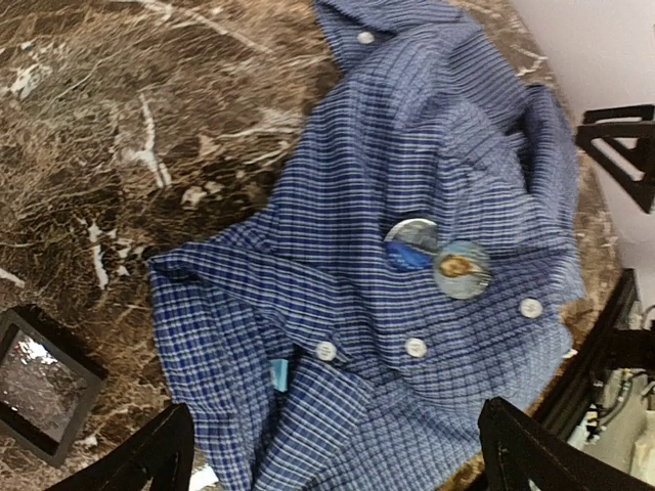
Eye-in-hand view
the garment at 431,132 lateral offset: right: 6.8 centimeters
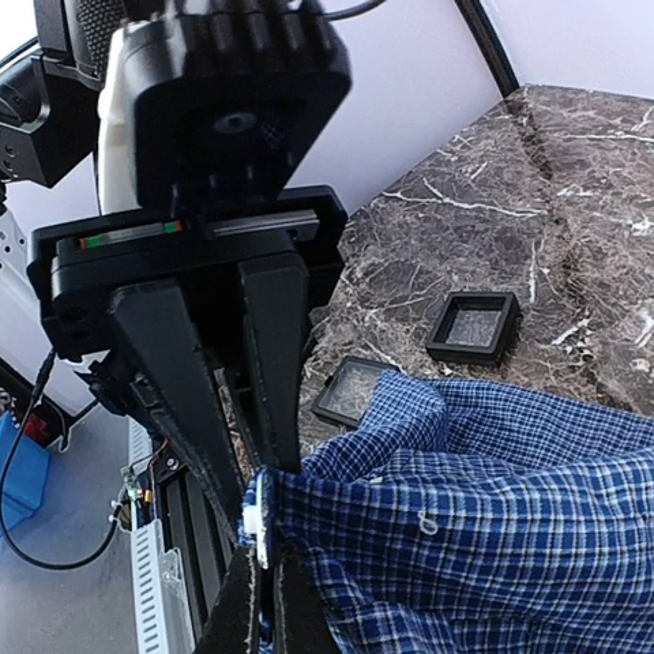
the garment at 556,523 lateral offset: right: 8.6 centimeters
